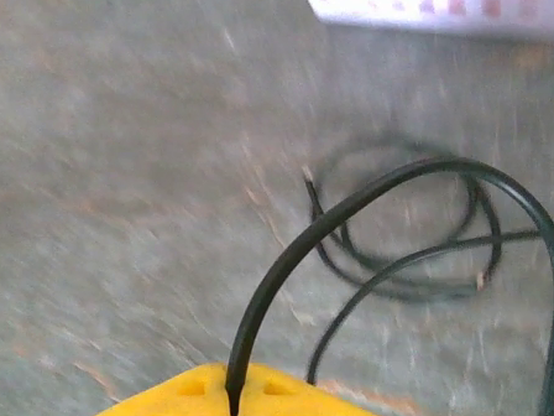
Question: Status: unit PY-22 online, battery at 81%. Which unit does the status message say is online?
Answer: PY-22

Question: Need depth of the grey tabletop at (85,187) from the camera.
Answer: Roughly 32.3 centimeters.

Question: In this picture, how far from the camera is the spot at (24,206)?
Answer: Roughly 34.4 centimeters.

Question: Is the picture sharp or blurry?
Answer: It is rather blurry, especially the grey surface and the coiled cable in the background.

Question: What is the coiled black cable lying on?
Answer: A mottled grey surface

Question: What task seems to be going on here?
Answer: It looks like a black cable is being handled, though the exact task isn't clear.

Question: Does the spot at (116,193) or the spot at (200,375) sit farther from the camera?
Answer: The spot at (116,193).

